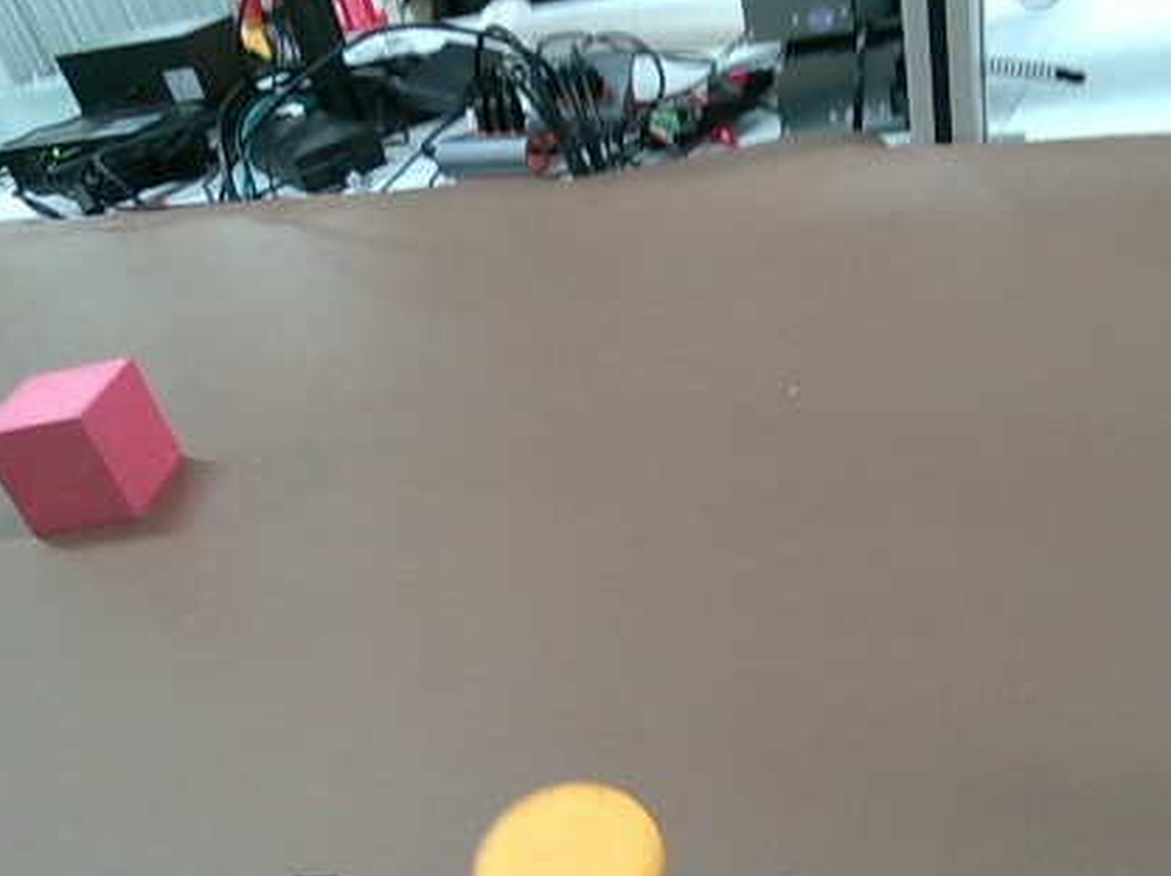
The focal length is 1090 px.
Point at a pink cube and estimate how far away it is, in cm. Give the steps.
Position in the image: (80, 447)
Edge pixels: (7, 491), (156, 407)
Apparent size = √((156 − 7)² + (491 − 407)²) = 171 px
Physical size ≈ 7.9 cm
Depth = focal length × physical size / apparent size = 1090 × 7.9 / 171 = 50.4 cm
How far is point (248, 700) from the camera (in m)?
0.396
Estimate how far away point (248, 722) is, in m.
0.385
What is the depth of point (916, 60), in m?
0.623
